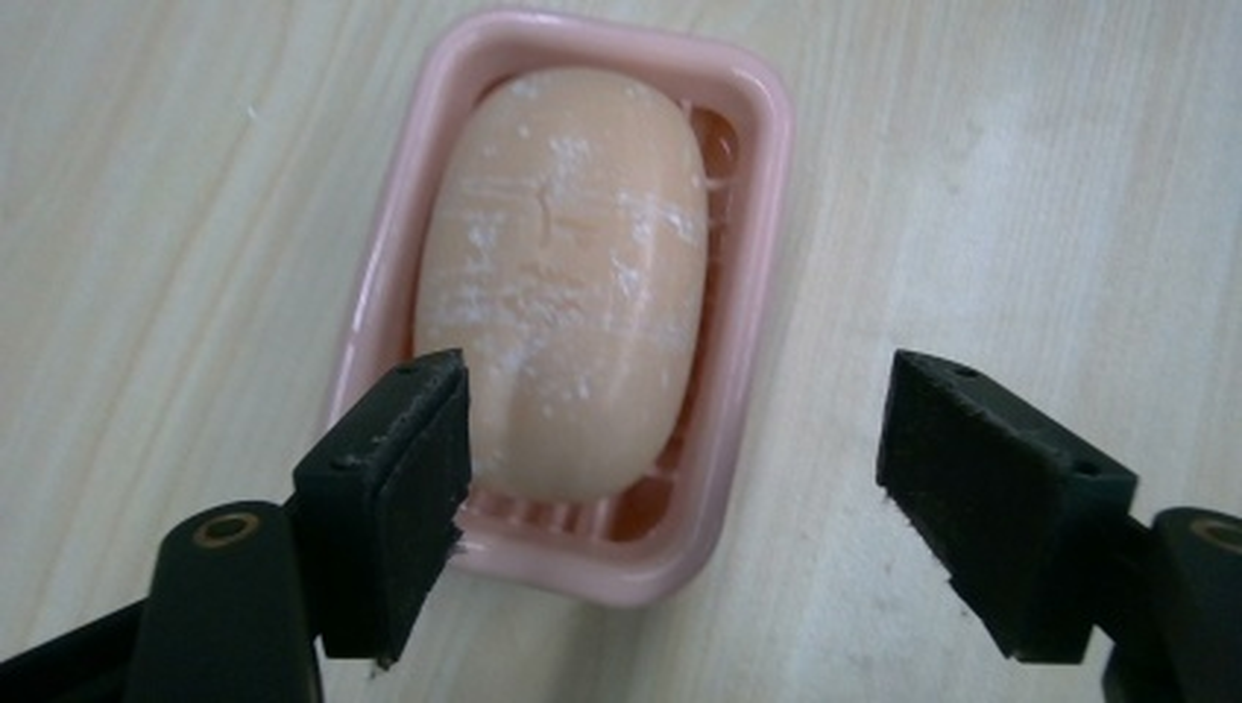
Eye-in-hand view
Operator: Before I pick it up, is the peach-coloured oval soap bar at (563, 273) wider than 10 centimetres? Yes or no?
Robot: No.
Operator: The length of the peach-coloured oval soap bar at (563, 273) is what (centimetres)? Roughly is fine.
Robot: 9 centimetres.
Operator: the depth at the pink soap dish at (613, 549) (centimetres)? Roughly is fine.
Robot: 13 centimetres.
